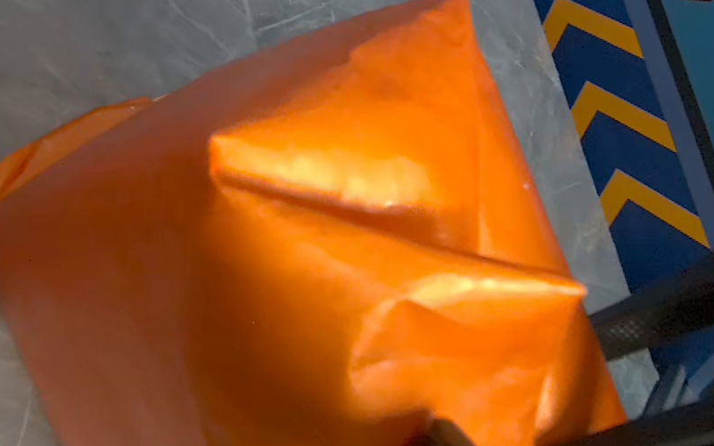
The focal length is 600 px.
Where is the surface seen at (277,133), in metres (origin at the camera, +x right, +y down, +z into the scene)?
(-0.013, -0.013, 0.095)

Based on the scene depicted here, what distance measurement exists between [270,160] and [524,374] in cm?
6.3

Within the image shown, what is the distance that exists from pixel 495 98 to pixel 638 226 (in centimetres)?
56.2

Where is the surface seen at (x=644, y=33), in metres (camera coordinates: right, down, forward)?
(0.248, -0.166, 0.599)

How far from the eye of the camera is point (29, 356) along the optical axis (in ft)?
0.550

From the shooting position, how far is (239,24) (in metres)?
0.267

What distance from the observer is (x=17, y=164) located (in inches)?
6.82

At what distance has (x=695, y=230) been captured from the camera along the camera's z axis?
63.2 cm

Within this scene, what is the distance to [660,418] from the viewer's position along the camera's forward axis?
0.138 metres

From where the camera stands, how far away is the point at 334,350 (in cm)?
9.5

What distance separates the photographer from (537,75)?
0.539 m

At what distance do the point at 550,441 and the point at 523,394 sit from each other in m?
0.019

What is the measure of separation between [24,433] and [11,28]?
12.2cm

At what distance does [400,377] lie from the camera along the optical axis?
102 mm

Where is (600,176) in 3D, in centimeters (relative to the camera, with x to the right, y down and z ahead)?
(22.4, -4.9, 65.7)

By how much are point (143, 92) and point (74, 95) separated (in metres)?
0.030

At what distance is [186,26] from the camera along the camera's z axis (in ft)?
0.789
